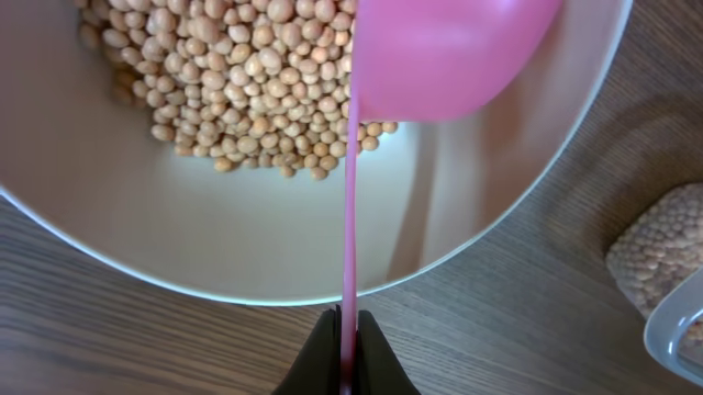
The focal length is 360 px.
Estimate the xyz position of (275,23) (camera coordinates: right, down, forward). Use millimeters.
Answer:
(-24, -58, 119)

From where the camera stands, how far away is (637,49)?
186mm

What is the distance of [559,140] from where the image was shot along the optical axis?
0.094 meters

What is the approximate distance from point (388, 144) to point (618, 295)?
0.818ft

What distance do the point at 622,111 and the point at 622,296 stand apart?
6.21 inches

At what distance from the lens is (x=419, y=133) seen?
0.145 metres

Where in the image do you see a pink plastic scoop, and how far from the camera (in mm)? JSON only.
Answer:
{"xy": [441, 49], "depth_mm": 98}

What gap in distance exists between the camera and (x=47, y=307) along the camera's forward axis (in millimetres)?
249

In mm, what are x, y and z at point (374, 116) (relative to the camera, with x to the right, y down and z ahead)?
(9, -26, 115)

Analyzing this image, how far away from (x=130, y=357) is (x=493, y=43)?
0.325 meters

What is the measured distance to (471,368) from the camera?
307 millimetres

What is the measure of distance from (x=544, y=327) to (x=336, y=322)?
27.2cm

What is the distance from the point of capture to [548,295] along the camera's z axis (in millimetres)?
270

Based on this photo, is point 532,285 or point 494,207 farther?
point 532,285

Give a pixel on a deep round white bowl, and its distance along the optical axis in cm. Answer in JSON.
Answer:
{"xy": [220, 258], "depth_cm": 12.6}

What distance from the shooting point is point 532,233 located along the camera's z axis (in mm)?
240

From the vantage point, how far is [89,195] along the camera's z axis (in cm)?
11.2

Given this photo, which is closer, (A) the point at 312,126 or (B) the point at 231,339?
(A) the point at 312,126
